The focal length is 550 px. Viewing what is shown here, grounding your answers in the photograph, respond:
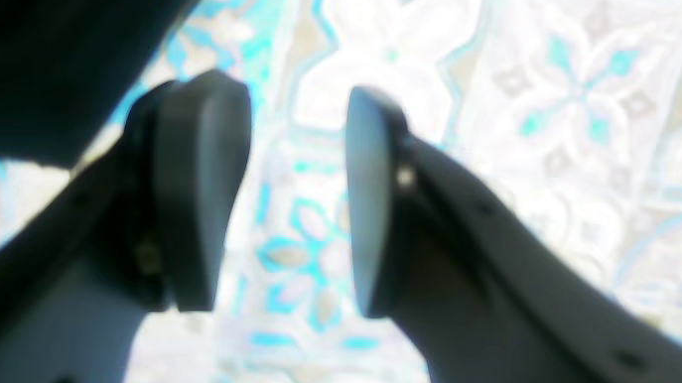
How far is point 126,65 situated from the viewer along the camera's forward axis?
0.184 meters

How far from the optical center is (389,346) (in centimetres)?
25.8

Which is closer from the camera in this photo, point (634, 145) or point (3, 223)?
point (3, 223)

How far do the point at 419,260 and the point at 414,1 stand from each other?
0.158 m

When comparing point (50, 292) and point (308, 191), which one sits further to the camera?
point (308, 191)

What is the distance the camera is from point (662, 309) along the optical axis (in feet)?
0.959

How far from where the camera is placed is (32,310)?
6.0 cm

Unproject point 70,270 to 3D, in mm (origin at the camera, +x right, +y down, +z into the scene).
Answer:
(-35, 10, 68)

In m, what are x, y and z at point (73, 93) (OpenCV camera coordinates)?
(-0.093, -0.034, 0.178)

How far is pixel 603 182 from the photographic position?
0.266 meters

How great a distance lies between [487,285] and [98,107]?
159 mm

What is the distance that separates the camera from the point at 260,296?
0.236 meters

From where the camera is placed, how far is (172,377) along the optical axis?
0.234 metres

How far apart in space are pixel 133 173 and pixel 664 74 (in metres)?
0.255

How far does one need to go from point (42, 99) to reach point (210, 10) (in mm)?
70

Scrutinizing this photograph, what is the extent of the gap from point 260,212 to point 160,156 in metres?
0.144

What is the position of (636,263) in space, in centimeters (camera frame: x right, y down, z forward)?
(13.9, 3.3, 28.2)

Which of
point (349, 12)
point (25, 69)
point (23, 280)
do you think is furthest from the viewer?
point (349, 12)

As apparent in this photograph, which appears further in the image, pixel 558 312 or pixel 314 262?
pixel 314 262

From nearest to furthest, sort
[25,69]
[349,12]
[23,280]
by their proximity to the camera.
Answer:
[23,280]
[25,69]
[349,12]

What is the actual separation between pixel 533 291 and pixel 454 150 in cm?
17.7

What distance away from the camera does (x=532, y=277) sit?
7.1 cm

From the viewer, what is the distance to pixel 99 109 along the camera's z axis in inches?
7.28
